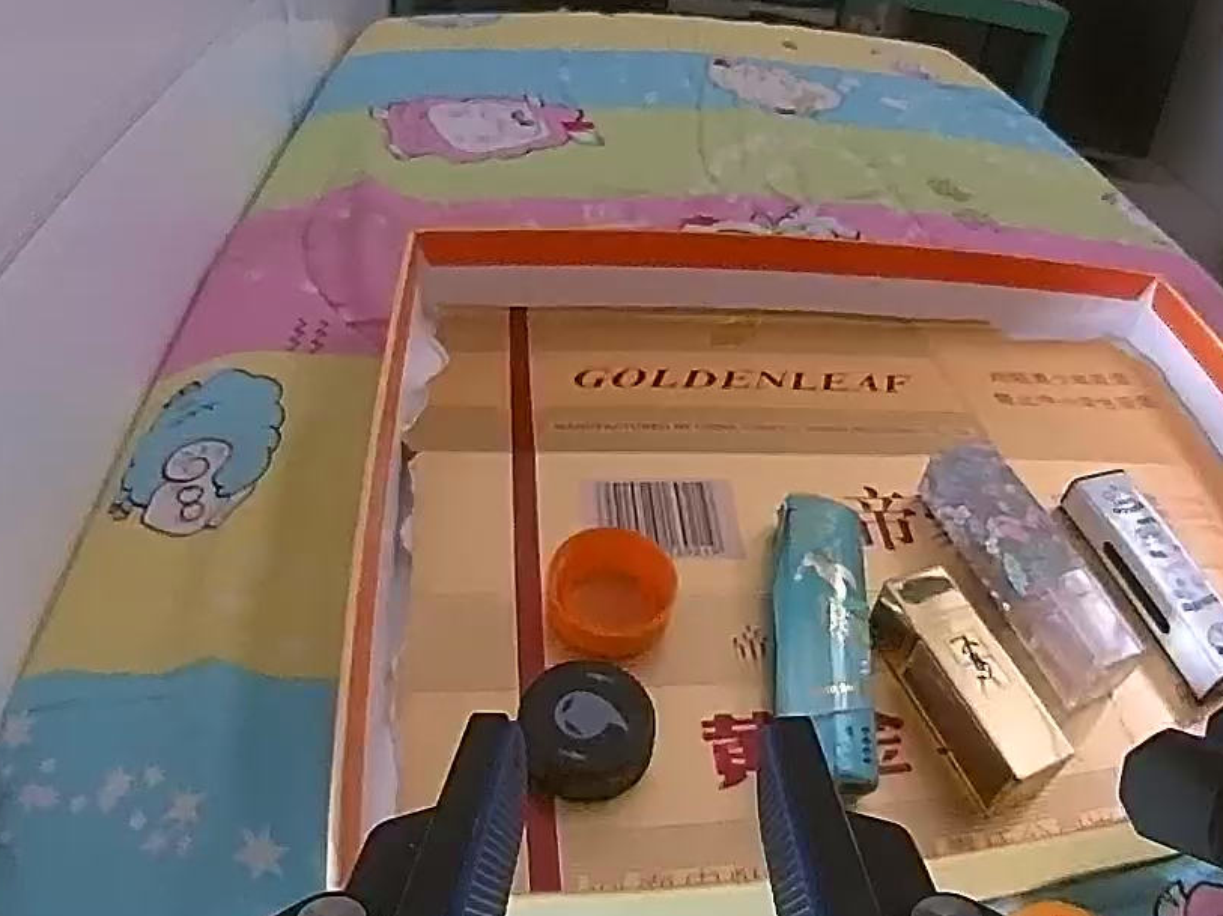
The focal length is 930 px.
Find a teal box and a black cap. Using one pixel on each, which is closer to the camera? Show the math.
Teal box: at (823, 624), depth ≈ 21.3 cm
Black cap: at (587, 731), depth ≈ 18.9 cm
Comparison: 18.9 < 21.3
Closer to the camera: black cap
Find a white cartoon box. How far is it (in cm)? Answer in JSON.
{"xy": [1162, 584], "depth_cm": 23.5}
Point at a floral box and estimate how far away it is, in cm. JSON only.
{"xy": [1026, 576], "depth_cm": 22.5}
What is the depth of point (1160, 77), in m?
1.928
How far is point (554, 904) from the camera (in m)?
0.143
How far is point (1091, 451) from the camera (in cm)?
29.6
